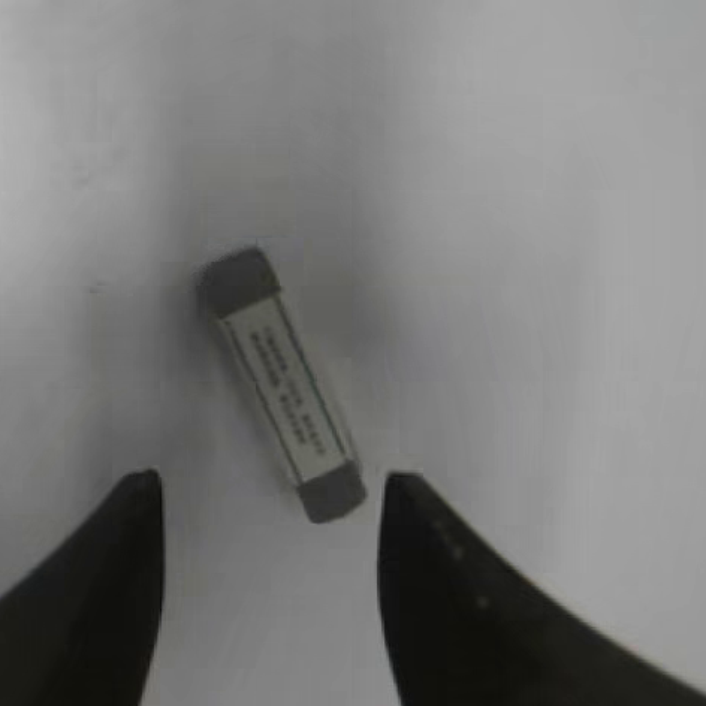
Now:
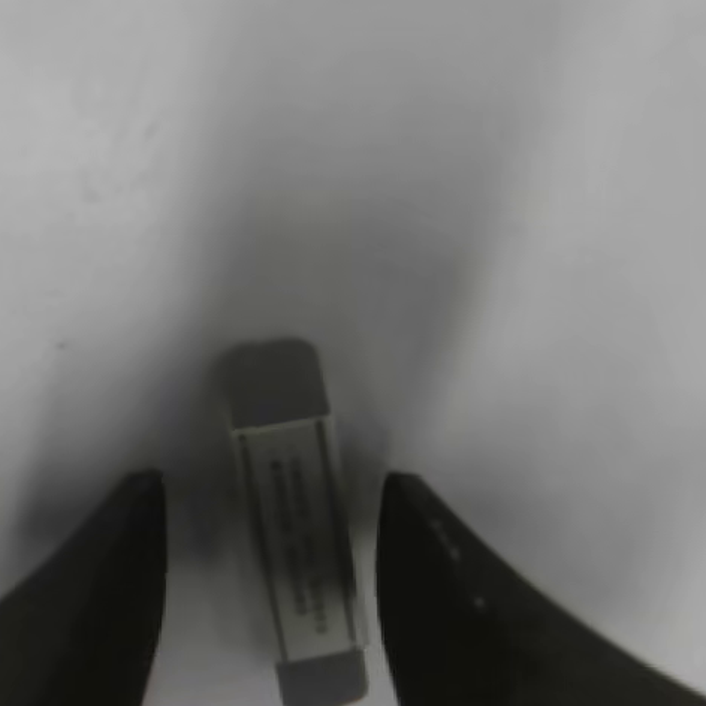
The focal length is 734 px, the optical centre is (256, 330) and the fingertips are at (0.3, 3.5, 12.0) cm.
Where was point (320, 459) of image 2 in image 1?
[284, 325]
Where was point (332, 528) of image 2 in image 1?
[306, 374]
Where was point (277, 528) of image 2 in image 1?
[269, 384]
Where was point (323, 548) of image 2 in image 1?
[304, 389]
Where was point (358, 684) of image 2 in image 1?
[359, 489]
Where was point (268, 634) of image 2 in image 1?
[284, 465]
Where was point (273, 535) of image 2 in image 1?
[267, 390]
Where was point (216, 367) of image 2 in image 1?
[197, 283]
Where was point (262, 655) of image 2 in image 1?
[283, 483]
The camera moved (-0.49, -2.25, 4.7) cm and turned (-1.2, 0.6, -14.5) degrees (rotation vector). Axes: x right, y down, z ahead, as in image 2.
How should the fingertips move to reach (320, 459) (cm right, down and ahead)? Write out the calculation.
In image 1: (284, 325)
Lens distortion: small
Without the rotation = (284, 325) rotated by (1.2, -0.6, 14.5) degrees = (279, 316)
Disparity in y = 316 - 459 = -143 px
Pixels from centre = 316 - 330 = -14 px
Depth = (focal length * move down - pixels from centre * move ahead) / disparity = (734 * (-2.25) - (-14) * 4.7) / (-143) = (-1651.5 - (-65.8)) / (-143) = -1585.7 / (-143) = 11.1 cm
Right of the camera = (x - centre x) * depth / focal length = (320 - 256) * 11.1 / 734 = 1.0 cm
Down from the camera = (y - centre y) * depth / focal length = (459 - 330) * 11.1 / 734 = 2.0 cm
From the fingertips = (right, down, depth) - fingertips = (1.0, 2.0, 11.1) - (0.3, 3.5, 12.0) = (0.7, -1.5, -0.9) cm
Would the fingertips close on that exact spot? no
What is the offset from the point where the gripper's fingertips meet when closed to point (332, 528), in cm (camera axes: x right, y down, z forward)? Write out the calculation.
In image 1: (306, 374)
Lens distortion: small
Without the rotation = (306, 374) rotated by (1.2, -0.6, 14.5) degrees = (288, 369)
Disparity in y = 369 - 528 = -159 px
Pixels from centre = 369 - 330 = 39 px
Depth = (focal length * move down - pixels from centre * move ahead) / disparity = (734 * (-2.25) - 39 * 4.7) / (-159) = (-1651.5 - 183.3) / (-159) = -1834.8 / (-159) = 11.5 cm
Right of the camera = (x - centre x) * depth / focal length = (332 - 256) * 11.5 / 734 = 1.2 cm
Down from the camera = (y - centre y) * depth / focal length = (528 - 330) * 11.5 / 734 = 3.1 cm
From the fingertips = (right, down, depth) - fingertips = (1.2, 3.1, 11.5) - (0.3, 3.5, 12.0) = (0.9, -0.4, -0.5) cm
Would the fingertips close on that exact spot? yes
